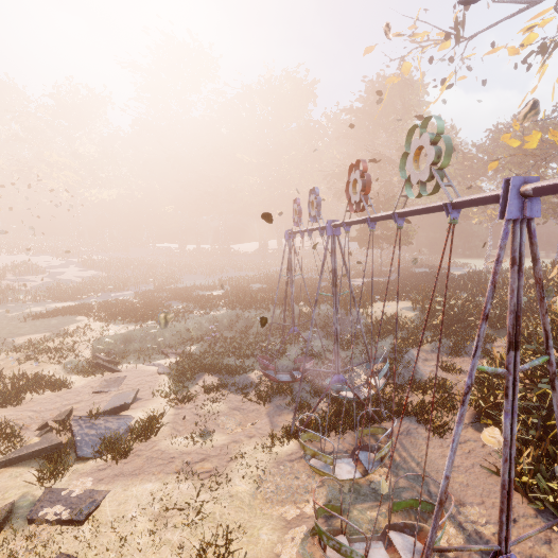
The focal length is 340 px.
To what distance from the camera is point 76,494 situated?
8.01 metres

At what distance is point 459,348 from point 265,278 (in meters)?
31.7

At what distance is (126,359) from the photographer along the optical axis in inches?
673

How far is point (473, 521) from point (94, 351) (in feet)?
59.2

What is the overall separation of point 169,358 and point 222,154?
4856 cm

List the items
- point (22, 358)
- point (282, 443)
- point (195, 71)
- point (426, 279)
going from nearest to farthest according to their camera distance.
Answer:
point (282, 443) → point (22, 358) → point (426, 279) → point (195, 71)

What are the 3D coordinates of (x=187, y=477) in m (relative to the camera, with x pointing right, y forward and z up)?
(-2.30, 8.38, -5.01)

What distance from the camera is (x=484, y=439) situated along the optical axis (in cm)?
319

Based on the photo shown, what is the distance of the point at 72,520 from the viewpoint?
281 inches

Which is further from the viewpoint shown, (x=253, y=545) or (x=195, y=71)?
(x=195, y=71)

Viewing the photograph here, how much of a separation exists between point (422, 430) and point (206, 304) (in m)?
19.5

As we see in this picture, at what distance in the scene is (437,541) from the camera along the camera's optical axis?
538 centimetres

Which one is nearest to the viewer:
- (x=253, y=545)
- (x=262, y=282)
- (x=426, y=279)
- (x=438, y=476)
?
(x=253, y=545)

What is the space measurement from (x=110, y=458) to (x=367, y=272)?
37208 mm

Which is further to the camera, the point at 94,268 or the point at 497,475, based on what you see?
the point at 94,268

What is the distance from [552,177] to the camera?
148 ft

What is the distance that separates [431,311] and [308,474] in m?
14.8

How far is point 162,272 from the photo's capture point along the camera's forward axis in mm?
51492

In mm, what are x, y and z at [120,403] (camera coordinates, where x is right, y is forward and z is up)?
(-5930, 12687, -4699)

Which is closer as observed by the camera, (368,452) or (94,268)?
(368,452)

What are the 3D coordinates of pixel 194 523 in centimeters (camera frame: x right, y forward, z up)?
(-176, 694, -513)

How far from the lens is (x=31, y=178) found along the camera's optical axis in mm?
57672

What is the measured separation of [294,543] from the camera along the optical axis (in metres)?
6.33
